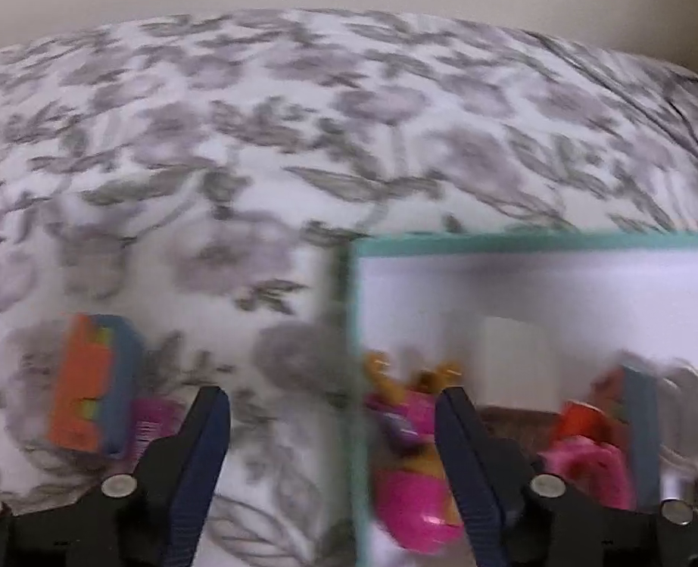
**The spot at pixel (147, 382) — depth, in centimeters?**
The camera is 20.8 cm from the spot at pixel (147, 382).

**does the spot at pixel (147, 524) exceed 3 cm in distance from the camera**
Yes.

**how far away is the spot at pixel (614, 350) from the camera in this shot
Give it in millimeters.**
About 219 mm.

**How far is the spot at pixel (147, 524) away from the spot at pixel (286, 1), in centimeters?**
Straight line: 47.0 cm.

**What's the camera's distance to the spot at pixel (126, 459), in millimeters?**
Roughly 182 mm from the viewpoint.

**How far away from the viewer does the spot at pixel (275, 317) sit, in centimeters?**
About 22.9 cm from the camera.

